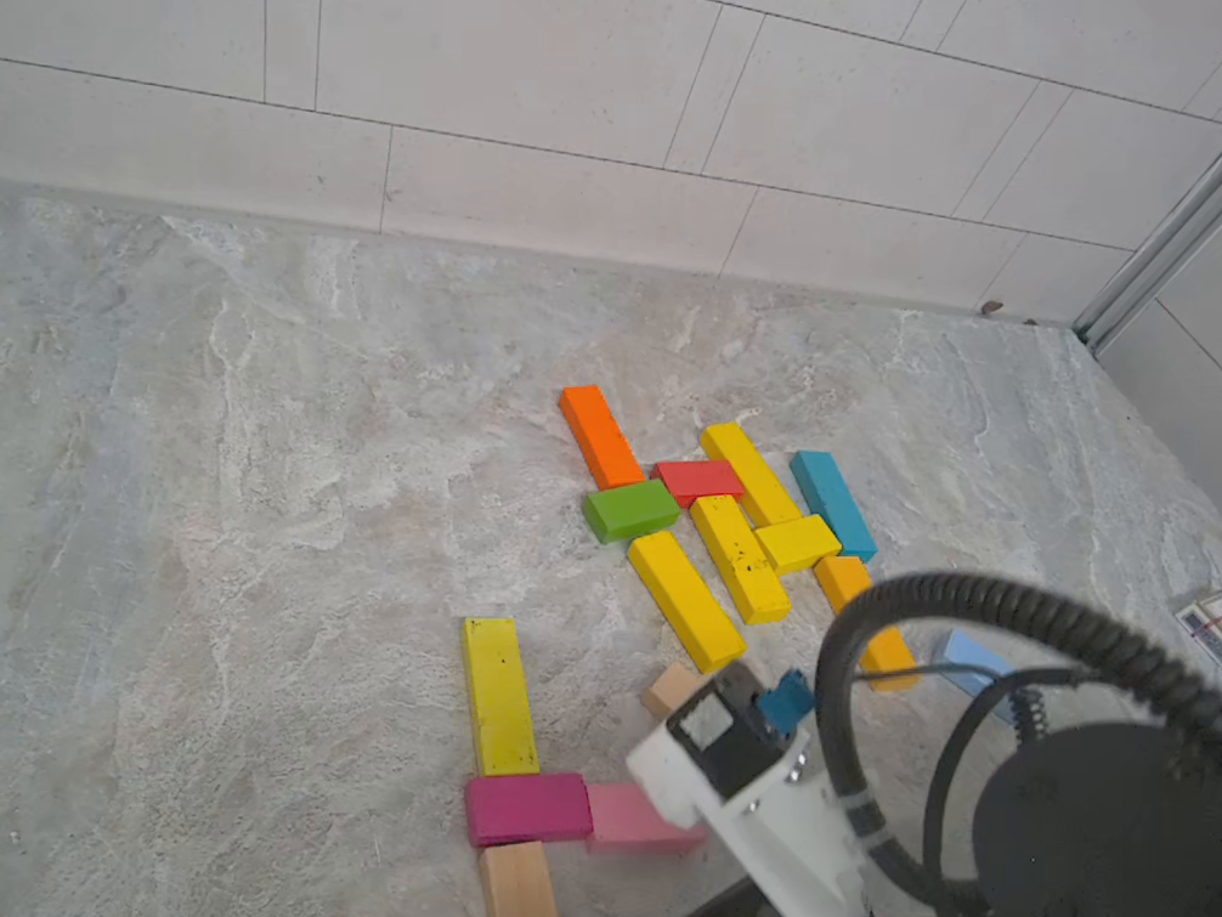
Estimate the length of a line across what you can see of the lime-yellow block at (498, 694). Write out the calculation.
Actual size ~ 7.9 cm
Opposite edges: (489, 618), (509, 773)
Size in the image = sqrt((509 - 489)**2 + (773 - 618)**2) = 156 px
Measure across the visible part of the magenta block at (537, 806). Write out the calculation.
Actual size ~ 5.9 cm
Opposite edges: (467, 812), (588, 803)
Size in the image = sqrt((588 - 467)**2 + (812 - 803)**2) = 121 px
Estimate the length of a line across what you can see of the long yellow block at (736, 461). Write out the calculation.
Actual size ~ 8.2 cm
Opposite edges: (711, 426), (780, 521)
Size in the image = sqrt((780 - 711)**2 + (521 - 426)**2) = 117 px
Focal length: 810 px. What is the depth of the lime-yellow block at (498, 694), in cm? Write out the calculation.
Distance = focal length * actual size / size in the image = 810 * 7.9 / 156 = 41.0 cm
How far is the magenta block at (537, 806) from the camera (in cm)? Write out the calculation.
Distance = focal length * actual size / size in the image = 810 * 5.9 / 121 = 39.5 cm
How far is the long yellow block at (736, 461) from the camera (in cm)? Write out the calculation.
Distance = focal length * actual size / size in the image = 810 * 8.2 / 117 = 56.8 cm
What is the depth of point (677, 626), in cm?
48.0
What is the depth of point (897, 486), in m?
0.608
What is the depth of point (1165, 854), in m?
0.160
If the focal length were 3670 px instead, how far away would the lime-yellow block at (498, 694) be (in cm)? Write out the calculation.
Distance = focal length * actual size / size in the image = 3670 * 7.9 / 156 = 185.9 cm
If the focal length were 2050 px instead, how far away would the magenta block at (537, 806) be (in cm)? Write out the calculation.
Distance = focal length * actual size / size in the image = 2050 * 5.9 / 121 = 100.0 cm
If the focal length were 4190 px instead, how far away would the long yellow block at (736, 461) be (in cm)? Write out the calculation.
Distance = focal length * actual size / size in the image = 4190 * 8.2 / 117 = 293.7 cm
